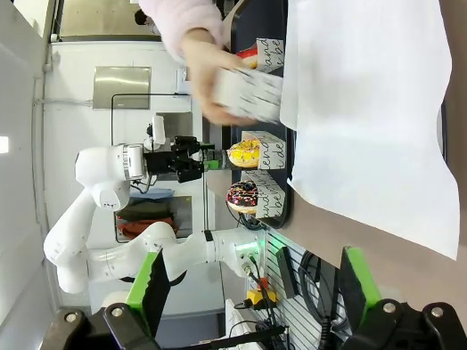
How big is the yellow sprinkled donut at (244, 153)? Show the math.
Actual size: about 4.5 cm
Edge pixels: (244, 141), (244, 166)
Apparent size = 166 - 141 = 25 px
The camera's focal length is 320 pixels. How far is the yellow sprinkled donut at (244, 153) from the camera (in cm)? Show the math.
Depth = focal length * actual size / apparent size = 320 * 4.5 / 25 = 57.6 cm
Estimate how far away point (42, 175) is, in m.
3.126
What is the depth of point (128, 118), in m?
3.541
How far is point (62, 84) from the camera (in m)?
3.178
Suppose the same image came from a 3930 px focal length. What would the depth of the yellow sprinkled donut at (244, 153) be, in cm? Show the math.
Depth = focal length * actual size / apparent size = 3930 * 4.5 / 25 = 707.4 cm
